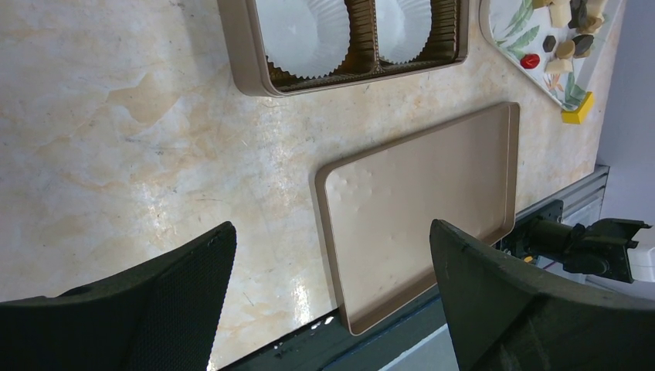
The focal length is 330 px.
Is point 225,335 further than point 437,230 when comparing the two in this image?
Yes

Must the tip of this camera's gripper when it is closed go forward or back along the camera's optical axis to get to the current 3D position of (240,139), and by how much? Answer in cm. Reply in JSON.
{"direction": "forward", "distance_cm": 11.7}

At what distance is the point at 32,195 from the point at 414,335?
0.44 metres

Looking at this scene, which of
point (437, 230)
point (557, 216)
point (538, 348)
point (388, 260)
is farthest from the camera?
point (557, 216)

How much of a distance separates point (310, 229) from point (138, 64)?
0.19 meters

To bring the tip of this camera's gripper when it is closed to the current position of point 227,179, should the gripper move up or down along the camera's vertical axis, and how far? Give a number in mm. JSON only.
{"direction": "up", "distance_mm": 24}

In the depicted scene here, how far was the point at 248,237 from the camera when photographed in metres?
0.29

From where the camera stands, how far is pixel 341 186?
331 mm

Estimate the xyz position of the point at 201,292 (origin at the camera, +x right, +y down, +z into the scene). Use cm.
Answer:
(-4.3, 3.5, 11.0)

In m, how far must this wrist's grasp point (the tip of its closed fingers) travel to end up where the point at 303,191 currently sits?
0.16

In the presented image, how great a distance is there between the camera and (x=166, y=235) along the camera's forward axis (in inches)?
9.93

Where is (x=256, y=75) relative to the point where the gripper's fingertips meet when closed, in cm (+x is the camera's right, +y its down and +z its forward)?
(-4.9, -9.0, 6.5)

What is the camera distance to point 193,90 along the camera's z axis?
0.24 metres

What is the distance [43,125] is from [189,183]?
3.60 inches

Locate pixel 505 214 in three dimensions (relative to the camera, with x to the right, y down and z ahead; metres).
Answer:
(0.271, 0.045, 0.521)

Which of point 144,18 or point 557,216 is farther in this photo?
point 557,216

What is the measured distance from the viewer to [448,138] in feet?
1.33

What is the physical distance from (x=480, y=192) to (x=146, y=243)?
413 millimetres

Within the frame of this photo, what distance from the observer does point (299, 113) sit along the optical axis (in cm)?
28.9

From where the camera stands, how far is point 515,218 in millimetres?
523

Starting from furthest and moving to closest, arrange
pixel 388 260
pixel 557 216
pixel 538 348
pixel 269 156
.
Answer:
pixel 557 216
pixel 388 260
pixel 269 156
pixel 538 348

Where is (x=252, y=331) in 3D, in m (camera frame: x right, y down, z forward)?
(-0.076, 0.139, 0.317)

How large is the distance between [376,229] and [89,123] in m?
0.28

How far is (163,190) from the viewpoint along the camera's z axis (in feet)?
0.80

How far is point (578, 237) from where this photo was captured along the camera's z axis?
0.50 meters

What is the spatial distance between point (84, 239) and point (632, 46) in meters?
0.89

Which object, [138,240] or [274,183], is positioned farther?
[274,183]
